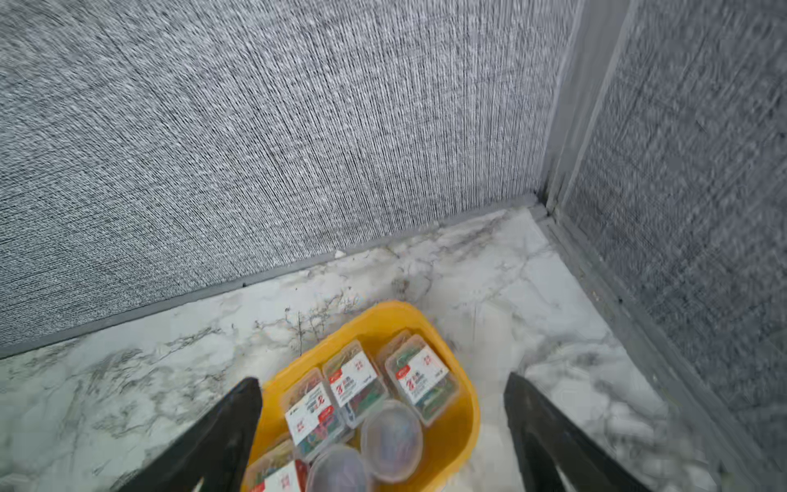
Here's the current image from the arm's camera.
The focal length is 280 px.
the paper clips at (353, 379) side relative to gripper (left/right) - Left.
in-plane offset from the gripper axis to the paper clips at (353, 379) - 1in to the left and 7in down.
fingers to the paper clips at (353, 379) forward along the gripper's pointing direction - 6in.
